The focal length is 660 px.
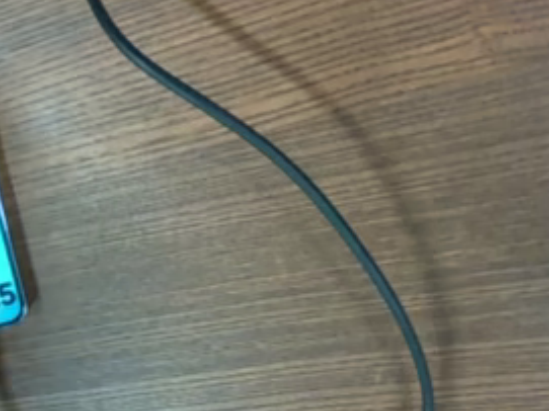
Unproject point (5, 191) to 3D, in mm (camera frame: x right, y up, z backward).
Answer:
(-105, 6, -246)

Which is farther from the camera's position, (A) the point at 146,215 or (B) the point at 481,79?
(A) the point at 146,215

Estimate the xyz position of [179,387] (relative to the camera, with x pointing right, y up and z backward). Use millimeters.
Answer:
(-37, -71, -250)

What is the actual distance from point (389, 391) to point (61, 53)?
171 mm

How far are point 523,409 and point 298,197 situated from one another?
4.23 inches

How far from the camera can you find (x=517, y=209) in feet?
0.735

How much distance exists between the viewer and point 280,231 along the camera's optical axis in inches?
9.26

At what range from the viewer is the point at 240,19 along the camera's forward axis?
225 mm

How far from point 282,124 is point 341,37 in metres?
0.034

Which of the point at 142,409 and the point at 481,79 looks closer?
the point at 481,79

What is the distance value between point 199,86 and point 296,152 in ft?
0.135

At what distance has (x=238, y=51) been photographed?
0.227m

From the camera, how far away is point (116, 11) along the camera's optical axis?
230 mm

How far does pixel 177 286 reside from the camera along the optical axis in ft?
0.799

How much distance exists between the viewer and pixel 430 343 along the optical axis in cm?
23.5

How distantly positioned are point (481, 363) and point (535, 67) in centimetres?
10.0

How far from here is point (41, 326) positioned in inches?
9.98

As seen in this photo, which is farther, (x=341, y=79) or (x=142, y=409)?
(x=142, y=409)

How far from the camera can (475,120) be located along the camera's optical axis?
0.221 meters

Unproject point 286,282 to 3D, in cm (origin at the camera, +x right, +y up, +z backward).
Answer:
(0.4, -2.8, -23.8)

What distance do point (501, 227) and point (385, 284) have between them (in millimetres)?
42
